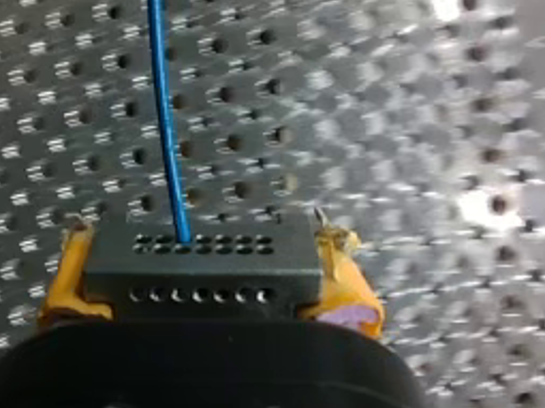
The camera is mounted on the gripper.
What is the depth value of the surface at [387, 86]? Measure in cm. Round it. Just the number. 25
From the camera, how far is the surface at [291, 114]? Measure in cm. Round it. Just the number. 25
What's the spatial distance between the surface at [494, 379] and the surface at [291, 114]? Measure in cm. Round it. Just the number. 13
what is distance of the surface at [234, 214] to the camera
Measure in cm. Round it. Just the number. 25
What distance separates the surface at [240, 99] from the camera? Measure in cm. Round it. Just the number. 24
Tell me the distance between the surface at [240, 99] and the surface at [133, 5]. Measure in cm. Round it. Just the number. 5
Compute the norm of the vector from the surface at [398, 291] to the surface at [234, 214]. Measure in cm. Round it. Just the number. 7
